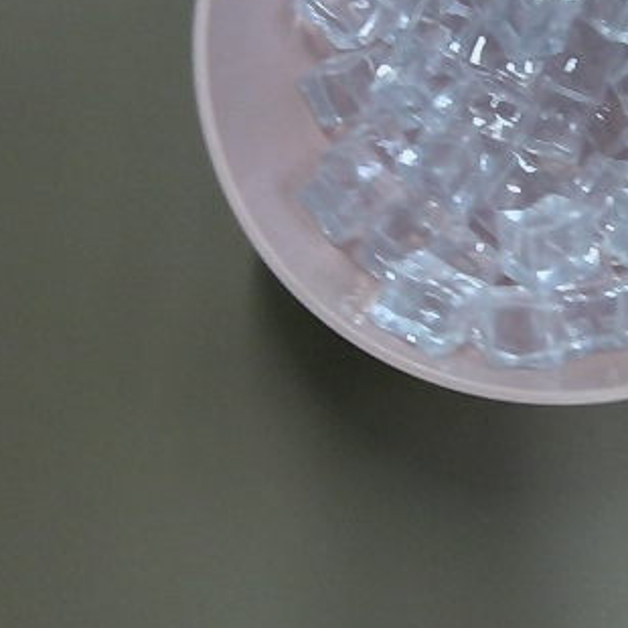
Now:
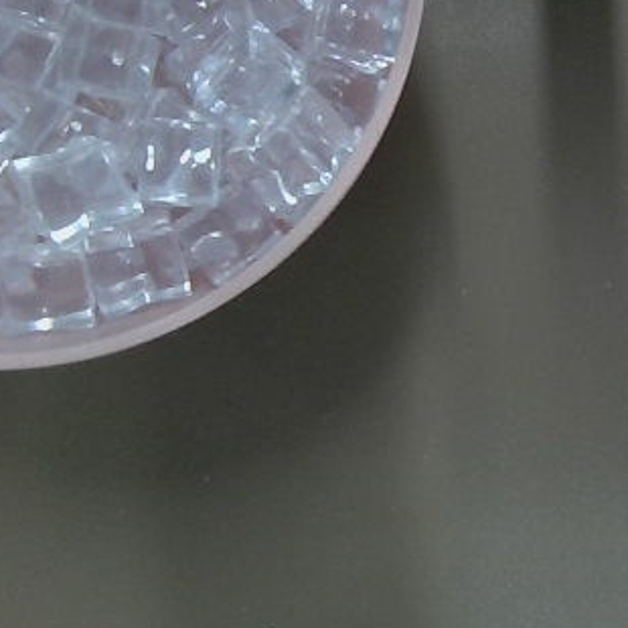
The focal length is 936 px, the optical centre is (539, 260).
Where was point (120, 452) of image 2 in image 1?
[491, 467]
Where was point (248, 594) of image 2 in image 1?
[590, 612]
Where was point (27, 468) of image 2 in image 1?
[407, 470]
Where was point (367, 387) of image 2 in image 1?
out of view
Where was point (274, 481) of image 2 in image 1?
[626, 511]
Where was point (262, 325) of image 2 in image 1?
hidden
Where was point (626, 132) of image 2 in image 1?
out of view
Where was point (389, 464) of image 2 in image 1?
out of view
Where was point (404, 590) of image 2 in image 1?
out of view
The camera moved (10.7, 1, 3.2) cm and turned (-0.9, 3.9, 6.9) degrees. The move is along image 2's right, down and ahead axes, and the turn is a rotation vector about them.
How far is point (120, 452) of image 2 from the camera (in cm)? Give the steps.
In image 1: (491, 467)
Lens distortion: small
With the camera's turn undone = (491, 467) rotated by (0.9, -3.9, -6.9) degrees = (452, 461)
Shift in x = 452 − 120 = 332 px
Pixels from centre = 452 − 539 = -87 px
Depth = (focal length × move right − pixels from centre × move ahead) ÷ shift = (936 × 10.7 − (-87) × 3.2) ÷ 332 = (10015.2 − (-278.4)) ÷ 332 = 10293.6 ÷ 332 = 31.0 cm
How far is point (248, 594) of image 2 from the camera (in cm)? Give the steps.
In image 1: (590, 612)
Lens distortion: small
With the camera's turn undone = (590, 612) rotated by (0.9, -3.9, -6.9) degrees = (567, 590)
Shift in x = 567 − 248 = 319 px
Pixels from centre = 567 − 539 = 28 px
Depth = (focal length × move right − pixels from centre × move ahead) ÷ shift = (936 × 10.7 − 28 × 3.2) ÷ 319 = (10015.2 − 89.6) ÷ 319 = 9925.6 ÷ 319 = 31.1 cm
